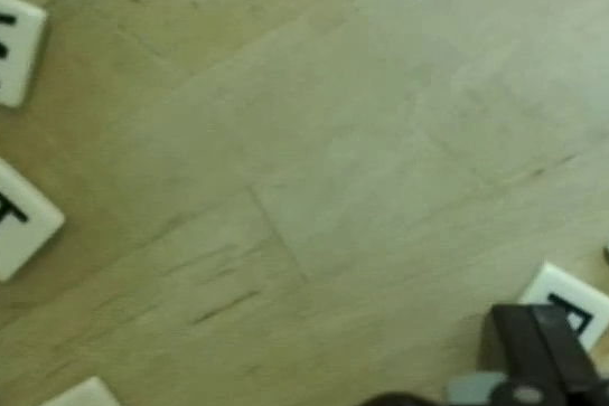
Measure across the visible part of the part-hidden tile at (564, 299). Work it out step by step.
Real size ≈ 1.9 cm
Edge pixels: (533, 278), (606, 329)
Size in pixels = √((606 − 533)² + (329 − 278)²) = 89 px
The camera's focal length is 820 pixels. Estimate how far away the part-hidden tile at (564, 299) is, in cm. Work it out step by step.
Distance from the camera = focal length × real size / size in pixels = 820 × 1.9 / 89 = 17.5 cm
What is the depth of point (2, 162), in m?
0.157
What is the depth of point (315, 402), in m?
0.180
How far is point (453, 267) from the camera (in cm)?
17.0
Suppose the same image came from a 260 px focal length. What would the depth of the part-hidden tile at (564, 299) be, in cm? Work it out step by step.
Distance from the camera = focal length × real size / size in pixels = 260 × 1.9 / 89 = 5.6 cm
